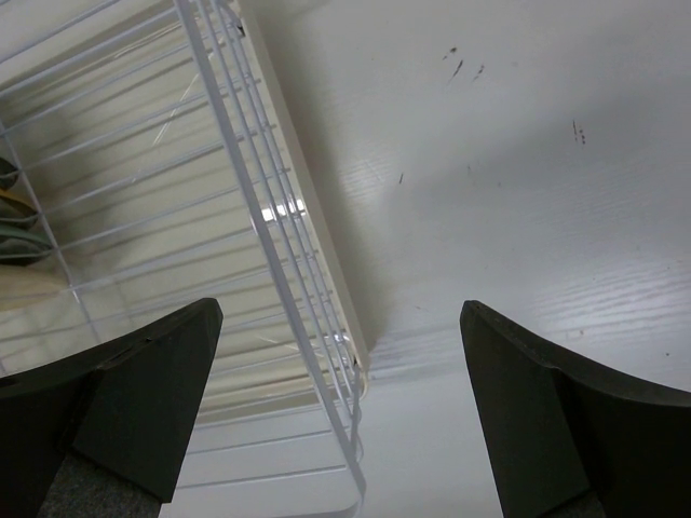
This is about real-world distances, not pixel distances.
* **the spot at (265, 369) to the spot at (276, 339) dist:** 2.9 cm
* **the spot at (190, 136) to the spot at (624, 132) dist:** 29.3 cm
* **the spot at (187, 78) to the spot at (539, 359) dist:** 29.7 cm
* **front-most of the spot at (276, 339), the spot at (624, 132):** the spot at (624, 132)
